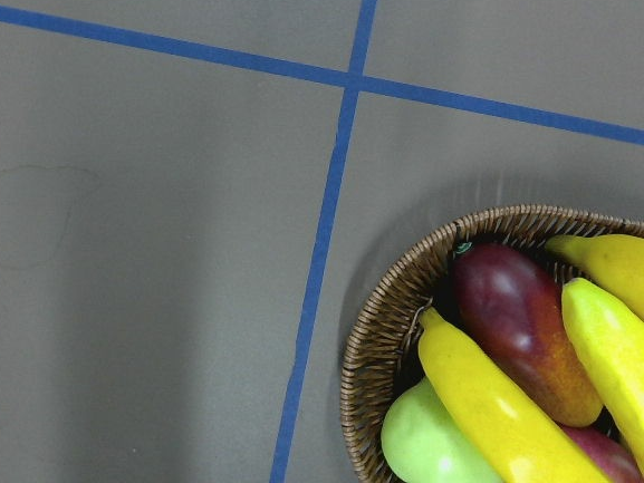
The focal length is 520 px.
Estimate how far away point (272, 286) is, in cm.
34.8
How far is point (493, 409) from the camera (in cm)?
26.0
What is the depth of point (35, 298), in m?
0.339
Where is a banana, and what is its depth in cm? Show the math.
Position in the image: (611, 257)
Endpoints: (594, 280), (628, 234)
Apparent size = sqrt((628 - 594)^2 + (280 - 234)^2) = 57 px
True size ≈ 3.1 cm
Depth = focal length * true size / apparent size = 520 * 3.1 / 57 = 28.3 cm
